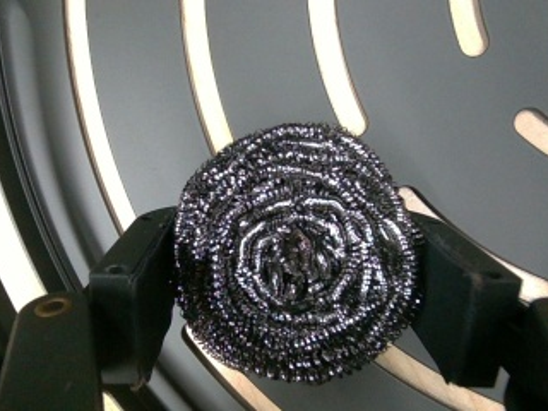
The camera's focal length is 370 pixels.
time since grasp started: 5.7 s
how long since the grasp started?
5.7 s
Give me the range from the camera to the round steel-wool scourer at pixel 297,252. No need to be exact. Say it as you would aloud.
three inches
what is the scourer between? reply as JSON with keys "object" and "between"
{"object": "scourer", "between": "two black gripper fingers"}
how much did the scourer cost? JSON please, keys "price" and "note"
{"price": null, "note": "can't tell the price from the photo"}
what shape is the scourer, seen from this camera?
It looks roughly round.
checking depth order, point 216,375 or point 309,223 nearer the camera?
point 309,223
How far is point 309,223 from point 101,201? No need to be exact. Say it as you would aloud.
three inches
